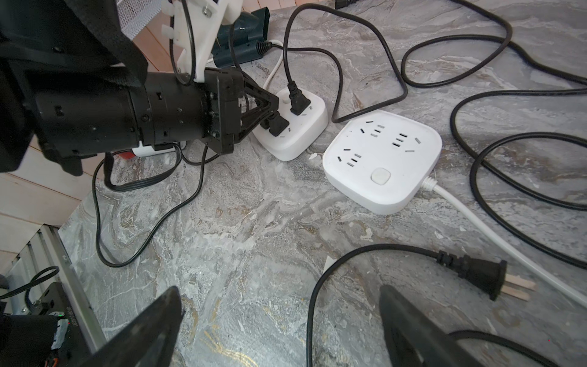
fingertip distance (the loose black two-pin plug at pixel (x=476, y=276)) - 16cm
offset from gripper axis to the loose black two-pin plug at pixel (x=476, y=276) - right: 15cm, down: 4cm
